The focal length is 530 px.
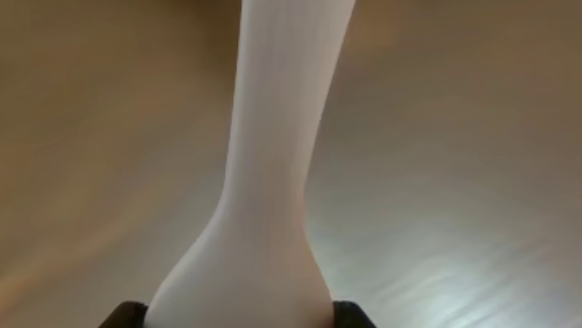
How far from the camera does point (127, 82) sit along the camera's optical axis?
16.5 centimetres

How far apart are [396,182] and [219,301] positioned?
100 millimetres

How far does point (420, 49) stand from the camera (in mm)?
163

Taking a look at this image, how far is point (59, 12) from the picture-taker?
158 millimetres

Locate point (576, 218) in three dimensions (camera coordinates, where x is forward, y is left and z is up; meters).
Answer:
(0.180, -0.091, -0.017)

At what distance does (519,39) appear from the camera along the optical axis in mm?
162

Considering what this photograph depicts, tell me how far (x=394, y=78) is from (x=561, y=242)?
0.258 feet

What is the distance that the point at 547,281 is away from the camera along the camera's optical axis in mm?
187

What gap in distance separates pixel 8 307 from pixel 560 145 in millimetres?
202

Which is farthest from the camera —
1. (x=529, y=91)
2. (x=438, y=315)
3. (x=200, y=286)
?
(x=438, y=315)

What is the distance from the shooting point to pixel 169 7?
0.520 ft

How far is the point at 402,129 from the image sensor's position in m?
0.171

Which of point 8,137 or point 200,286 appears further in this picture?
point 8,137

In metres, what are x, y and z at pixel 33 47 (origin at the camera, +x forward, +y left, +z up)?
(0.162, 0.084, 0.038)

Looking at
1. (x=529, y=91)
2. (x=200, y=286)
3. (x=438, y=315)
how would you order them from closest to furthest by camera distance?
(x=200, y=286) → (x=529, y=91) → (x=438, y=315)

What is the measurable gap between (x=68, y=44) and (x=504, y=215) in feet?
0.498

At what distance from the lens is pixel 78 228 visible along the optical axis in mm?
182

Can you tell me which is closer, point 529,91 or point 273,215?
point 273,215

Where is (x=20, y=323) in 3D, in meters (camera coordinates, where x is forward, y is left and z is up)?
(0.194, 0.105, -0.062)

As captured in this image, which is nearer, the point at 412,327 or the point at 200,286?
the point at 200,286

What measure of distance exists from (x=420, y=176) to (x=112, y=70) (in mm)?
105

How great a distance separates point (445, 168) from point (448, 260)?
3.3 centimetres

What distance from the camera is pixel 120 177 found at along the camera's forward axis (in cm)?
17.6
